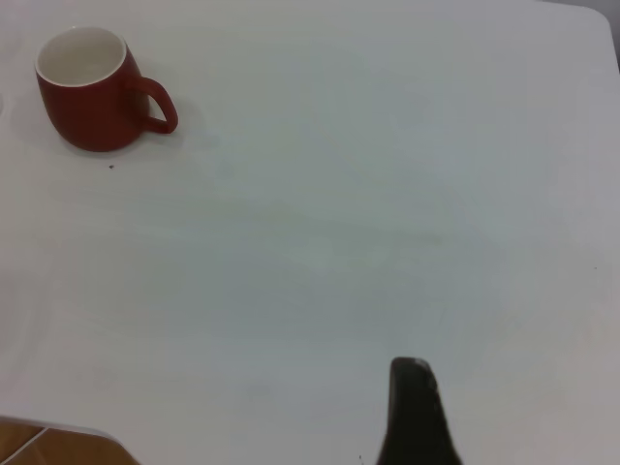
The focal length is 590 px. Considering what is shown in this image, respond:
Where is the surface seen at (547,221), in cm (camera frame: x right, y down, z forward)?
(22.7, -1.5, 55.4)

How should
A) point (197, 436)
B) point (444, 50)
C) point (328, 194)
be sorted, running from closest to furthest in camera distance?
point (197, 436), point (328, 194), point (444, 50)

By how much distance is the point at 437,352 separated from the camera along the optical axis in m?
0.486

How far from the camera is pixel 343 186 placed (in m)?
0.571

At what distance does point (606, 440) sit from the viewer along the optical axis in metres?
0.452

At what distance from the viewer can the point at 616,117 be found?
2.040ft

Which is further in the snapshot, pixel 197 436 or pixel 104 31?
pixel 104 31

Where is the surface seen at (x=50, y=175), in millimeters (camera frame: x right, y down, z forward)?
(-244, -59, 572)

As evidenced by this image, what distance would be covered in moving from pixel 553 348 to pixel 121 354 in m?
0.354

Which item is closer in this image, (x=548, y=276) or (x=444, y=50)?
(x=548, y=276)

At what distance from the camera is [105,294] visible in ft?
1.669

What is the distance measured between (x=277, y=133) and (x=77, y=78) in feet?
0.638

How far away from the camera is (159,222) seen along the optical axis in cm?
54.7

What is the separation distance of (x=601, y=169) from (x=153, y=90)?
438 mm

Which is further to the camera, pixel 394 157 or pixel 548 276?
pixel 394 157

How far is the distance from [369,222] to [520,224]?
0.140 metres

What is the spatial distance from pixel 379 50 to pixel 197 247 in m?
0.315

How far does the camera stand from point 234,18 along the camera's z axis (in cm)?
69.1

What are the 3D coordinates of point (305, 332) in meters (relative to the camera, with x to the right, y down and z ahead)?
(0.001, 0.080, 0.493)

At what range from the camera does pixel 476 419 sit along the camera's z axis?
0.458 metres

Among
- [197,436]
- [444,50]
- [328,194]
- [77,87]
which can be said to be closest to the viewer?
[197,436]

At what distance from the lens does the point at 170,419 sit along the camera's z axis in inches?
17.91

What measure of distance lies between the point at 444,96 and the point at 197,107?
26.2 cm
